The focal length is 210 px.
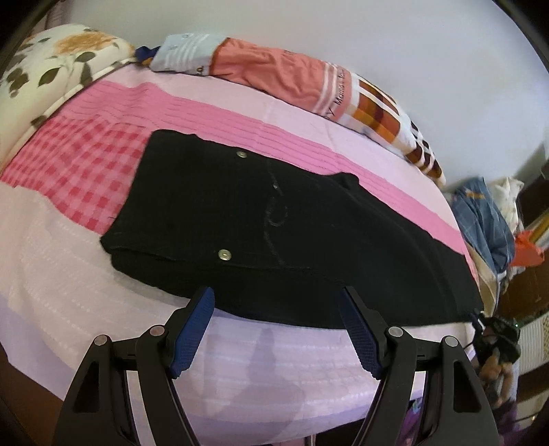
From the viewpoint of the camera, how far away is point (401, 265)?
283 mm

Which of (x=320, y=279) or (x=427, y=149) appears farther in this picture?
(x=427, y=149)

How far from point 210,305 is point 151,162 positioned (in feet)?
0.476

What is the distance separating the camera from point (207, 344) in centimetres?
15.1

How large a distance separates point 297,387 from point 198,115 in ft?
1.276

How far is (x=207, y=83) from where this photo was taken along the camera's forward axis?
0.369 meters

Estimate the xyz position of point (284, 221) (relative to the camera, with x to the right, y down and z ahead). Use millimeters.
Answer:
(11, -12, 219)

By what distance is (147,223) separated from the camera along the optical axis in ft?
0.482

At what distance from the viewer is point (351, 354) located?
0.627 feet

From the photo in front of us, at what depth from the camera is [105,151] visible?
0.647ft

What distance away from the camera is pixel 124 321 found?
0.131m

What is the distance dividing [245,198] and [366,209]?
0.609 ft

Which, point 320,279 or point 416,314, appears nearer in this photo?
point 320,279

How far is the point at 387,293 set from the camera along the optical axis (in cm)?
24.5

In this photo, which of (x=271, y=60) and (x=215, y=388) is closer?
(x=215, y=388)

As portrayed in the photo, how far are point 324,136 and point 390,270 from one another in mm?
306

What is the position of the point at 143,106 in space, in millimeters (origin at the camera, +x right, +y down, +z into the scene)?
(-214, -208, 254)

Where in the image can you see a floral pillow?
(51, 65)
